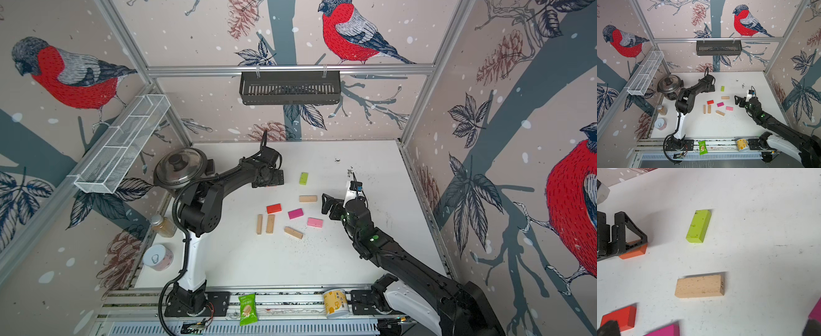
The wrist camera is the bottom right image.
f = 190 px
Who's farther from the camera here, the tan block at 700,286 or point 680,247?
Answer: point 680,247
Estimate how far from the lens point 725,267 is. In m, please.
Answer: 0.30
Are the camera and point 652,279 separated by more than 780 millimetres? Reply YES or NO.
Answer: NO
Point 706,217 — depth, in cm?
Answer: 35
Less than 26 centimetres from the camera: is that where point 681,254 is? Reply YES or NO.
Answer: NO
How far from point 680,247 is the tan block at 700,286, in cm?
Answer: 10
